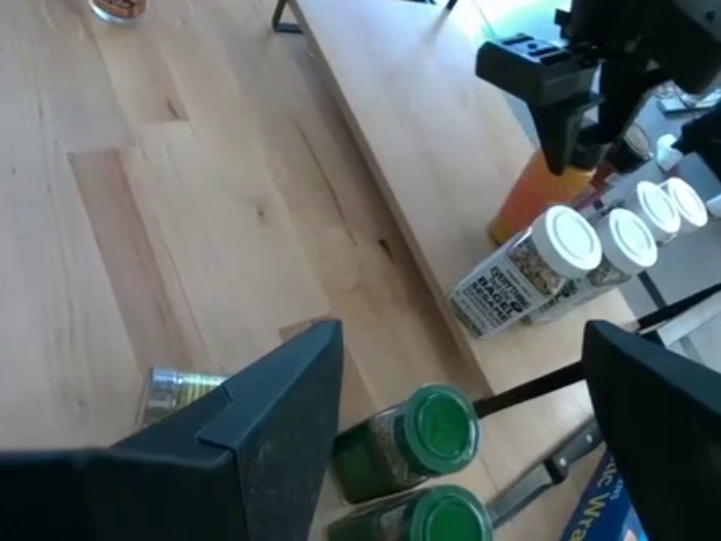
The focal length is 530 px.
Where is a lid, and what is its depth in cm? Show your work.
Location: (566, 242)
Opposite edges: (542, 213), (589, 269)
Apparent size = √((589 - 542)² + (269 - 213)²) = 73 px
Real size ≈ 4.3 cm
Distance = focal length × real size / apparent size = 530 × 4.3 / 73 = 31.2 cm
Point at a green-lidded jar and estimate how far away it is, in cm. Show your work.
Location: (412, 444)
Opposite edges: (387, 411), (422, 480)
Apparent size = √((422 - 387)² + (480 - 411)²) = 77 px
Real size ≈ 3.7 cm
Distance = focal length × real size / apparent size = 530 × 3.7 / 77 = 25.5 cm
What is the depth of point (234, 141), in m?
0.414
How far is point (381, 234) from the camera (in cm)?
44.3
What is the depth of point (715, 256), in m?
2.434
